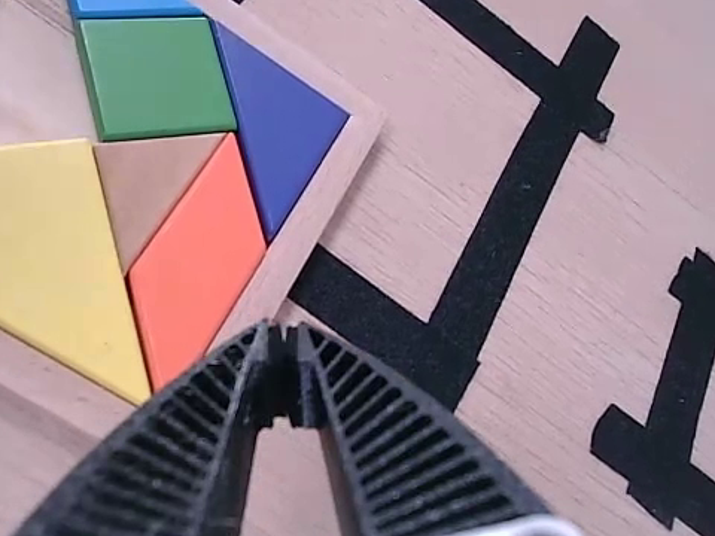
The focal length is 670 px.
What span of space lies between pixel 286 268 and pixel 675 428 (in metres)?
0.138

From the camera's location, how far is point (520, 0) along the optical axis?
0.259m

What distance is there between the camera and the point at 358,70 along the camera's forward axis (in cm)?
21.8

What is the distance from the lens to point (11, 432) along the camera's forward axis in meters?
0.146

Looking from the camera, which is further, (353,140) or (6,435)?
(353,140)

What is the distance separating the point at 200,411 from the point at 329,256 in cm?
9.2

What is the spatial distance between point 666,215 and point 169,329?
18.7 cm

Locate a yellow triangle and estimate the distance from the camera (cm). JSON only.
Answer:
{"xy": [9, 244], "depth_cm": 15.1}

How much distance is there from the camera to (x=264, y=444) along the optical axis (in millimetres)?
168

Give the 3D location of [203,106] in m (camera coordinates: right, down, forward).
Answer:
(-0.042, -0.044, 0.181)

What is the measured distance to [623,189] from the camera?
24.8 cm

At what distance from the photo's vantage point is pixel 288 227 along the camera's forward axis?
181mm

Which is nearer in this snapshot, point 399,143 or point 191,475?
point 191,475

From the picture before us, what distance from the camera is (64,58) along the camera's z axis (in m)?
0.176

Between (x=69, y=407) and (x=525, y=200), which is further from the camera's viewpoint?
(x=525, y=200)

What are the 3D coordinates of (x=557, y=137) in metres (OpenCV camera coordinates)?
(0.072, -0.047, 0.244)

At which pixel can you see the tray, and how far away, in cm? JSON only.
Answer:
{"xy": [338, 168], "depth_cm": 19.4}

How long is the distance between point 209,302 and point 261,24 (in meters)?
0.088

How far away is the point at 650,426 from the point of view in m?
0.218
